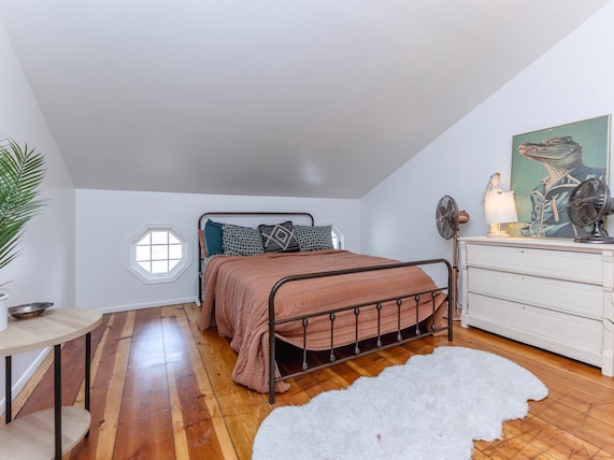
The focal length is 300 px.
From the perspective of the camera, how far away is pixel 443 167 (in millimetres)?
3716

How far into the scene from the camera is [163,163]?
3.15 m

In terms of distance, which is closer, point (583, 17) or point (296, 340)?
point (296, 340)

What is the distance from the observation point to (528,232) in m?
2.90

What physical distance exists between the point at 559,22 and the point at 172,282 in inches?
179

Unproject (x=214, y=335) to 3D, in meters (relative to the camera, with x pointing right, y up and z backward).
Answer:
(-0.84, -0.96, -2.75)

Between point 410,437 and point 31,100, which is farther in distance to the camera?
point 31,100

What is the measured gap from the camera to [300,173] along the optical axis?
3892mm

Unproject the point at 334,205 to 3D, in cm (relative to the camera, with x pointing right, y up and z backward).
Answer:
(45, 39, -497)

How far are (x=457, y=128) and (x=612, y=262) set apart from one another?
206 cm

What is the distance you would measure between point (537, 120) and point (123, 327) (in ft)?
14.4

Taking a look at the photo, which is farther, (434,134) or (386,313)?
(434,134)

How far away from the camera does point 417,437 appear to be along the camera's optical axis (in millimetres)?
1432

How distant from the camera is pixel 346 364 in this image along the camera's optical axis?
2.19 meters

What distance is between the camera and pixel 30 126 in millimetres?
2056

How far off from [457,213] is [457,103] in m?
1.16

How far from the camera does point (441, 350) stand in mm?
2373

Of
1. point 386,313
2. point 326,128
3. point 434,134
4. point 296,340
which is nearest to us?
point 296,340

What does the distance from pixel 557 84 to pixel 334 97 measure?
1.95m

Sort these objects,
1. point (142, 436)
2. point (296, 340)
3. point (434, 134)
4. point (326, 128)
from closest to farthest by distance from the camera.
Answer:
point (142, 436), point (296, 340), point (326, 128), point (434, 134)

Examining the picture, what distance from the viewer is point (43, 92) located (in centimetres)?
214

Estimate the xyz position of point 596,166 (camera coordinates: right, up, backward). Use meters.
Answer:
(2.31, 0.51, -2.50)

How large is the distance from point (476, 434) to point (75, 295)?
12.3 ft
